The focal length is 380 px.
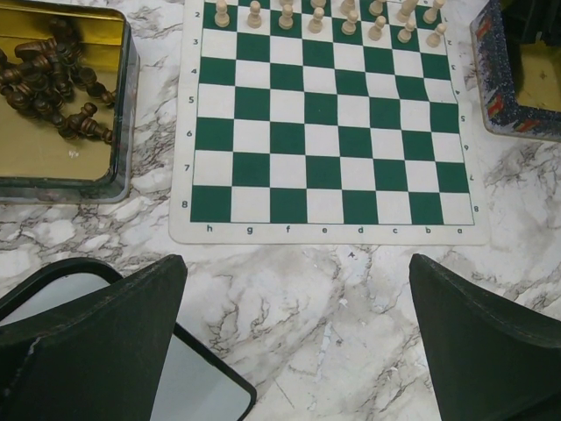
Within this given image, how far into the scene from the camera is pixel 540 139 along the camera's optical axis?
44.0 centimetres

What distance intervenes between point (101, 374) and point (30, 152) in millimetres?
339

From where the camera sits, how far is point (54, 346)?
0.077 m

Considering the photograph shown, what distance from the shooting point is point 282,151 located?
396 millimetres

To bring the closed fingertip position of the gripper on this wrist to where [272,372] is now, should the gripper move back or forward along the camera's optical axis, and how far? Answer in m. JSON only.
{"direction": "forward", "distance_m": 0.184}

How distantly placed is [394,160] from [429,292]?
0.309 metres

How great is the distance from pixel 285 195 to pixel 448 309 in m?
0.285

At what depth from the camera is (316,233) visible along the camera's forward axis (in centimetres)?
37.4

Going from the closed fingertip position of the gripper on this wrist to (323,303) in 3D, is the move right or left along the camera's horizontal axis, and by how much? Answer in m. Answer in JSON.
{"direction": "right", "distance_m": 0.034}

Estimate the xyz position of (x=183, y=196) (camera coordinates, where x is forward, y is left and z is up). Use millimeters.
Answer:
(371, 91, 14)

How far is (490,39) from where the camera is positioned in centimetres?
43.3

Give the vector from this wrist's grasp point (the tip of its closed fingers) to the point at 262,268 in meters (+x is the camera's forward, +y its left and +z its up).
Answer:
(0.210, 0.022, -0.034)

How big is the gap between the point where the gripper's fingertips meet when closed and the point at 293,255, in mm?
219

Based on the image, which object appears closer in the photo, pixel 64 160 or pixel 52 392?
pixel 52 392

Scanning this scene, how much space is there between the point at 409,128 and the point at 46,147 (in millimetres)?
367

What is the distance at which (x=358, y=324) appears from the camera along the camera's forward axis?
353 mm

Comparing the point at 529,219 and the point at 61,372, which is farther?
the point at 529,219

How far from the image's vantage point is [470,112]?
435 mm

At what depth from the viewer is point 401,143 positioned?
1.362 feet

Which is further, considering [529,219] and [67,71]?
[529,219]

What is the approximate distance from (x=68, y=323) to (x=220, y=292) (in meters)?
0.269

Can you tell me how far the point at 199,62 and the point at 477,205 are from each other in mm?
340

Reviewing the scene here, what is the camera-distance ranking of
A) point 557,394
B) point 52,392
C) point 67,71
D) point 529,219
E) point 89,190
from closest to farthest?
point 557,394 < point 52,392 < point 89,190 < point 67,71 < point 529,219

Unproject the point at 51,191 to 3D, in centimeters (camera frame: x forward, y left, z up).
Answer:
(32.7, 18.6, 1.5)

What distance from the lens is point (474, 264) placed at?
1.261 ft

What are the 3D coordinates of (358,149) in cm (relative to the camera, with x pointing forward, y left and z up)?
(40.6, -8.5, 6.6)

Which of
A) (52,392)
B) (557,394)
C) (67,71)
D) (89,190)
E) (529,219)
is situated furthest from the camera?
(529,219)
